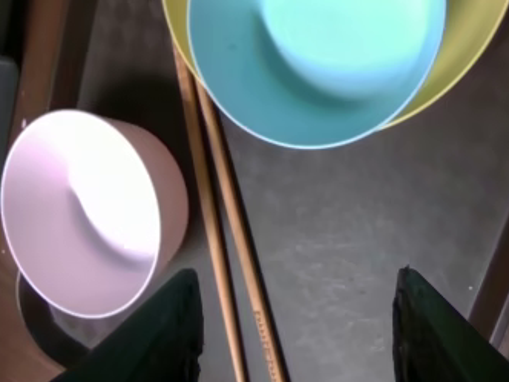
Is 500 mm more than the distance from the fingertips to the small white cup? yes
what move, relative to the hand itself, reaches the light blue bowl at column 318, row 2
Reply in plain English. 13 mm to the right, 23 mm up and 196 mm forward to get there.
